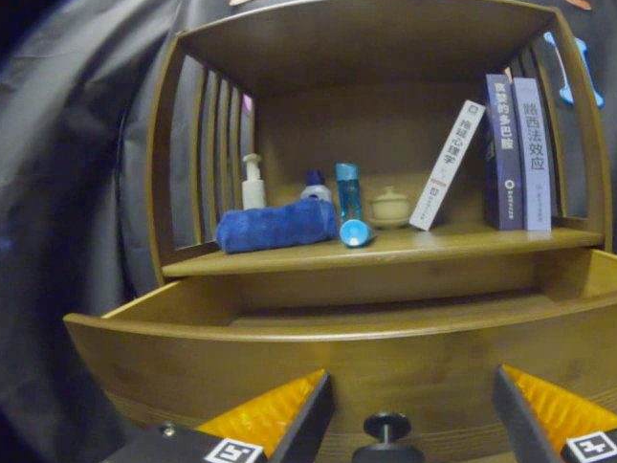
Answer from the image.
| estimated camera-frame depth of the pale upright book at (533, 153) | 31.6cm |
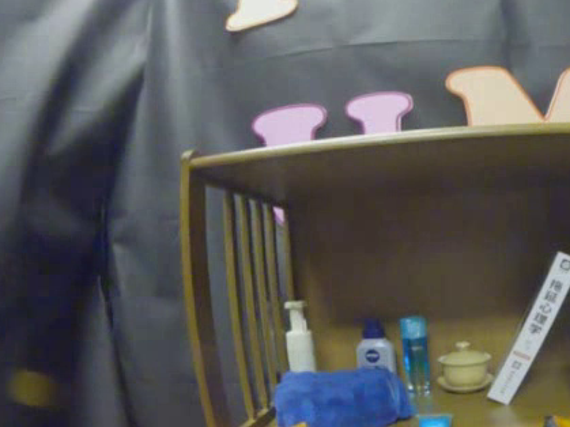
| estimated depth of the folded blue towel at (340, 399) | 50.2cm |
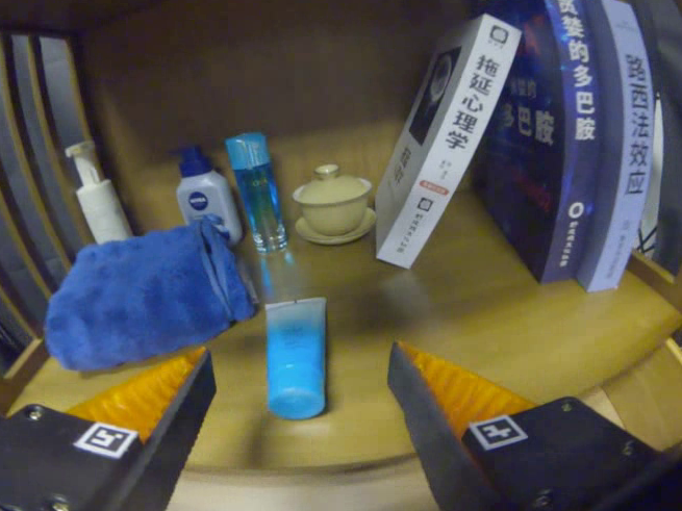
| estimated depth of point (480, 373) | 18.7cm |
